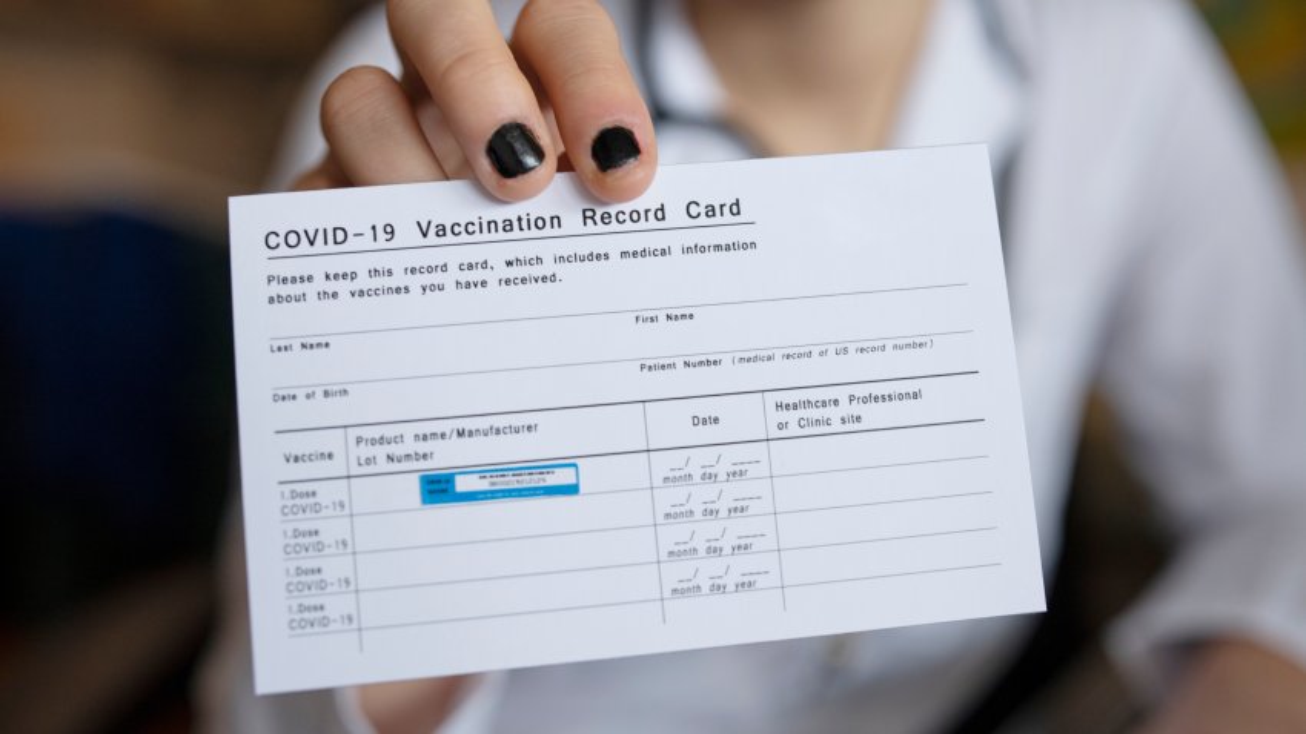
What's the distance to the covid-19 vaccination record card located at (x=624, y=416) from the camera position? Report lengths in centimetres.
17.5
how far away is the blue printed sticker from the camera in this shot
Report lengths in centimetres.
17.7
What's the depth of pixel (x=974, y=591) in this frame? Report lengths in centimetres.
18.0
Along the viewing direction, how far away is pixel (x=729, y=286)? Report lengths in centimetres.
17.7
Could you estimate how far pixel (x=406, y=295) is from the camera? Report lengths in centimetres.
17.5
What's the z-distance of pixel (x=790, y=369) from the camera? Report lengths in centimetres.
17.7
